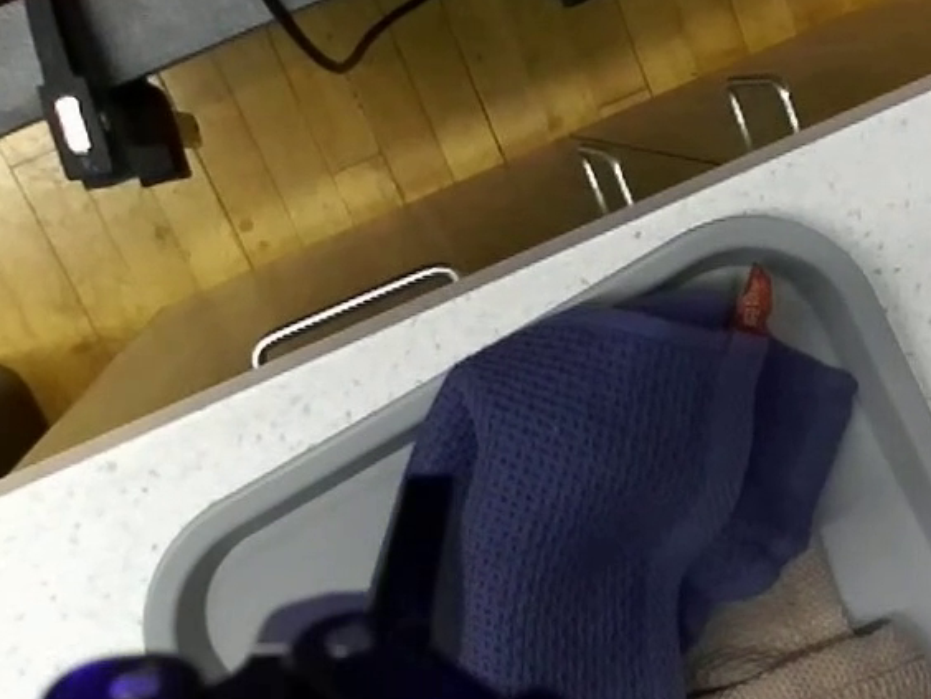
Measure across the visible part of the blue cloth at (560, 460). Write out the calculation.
Physical size ≈ 14.2 cm
Edges: (442, 386), (763, 589)
Size in pixels = √((763 - 442)² + (589 - 386)²) = 380 px
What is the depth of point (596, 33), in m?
1.272
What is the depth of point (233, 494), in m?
0.435
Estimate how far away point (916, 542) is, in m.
0.498
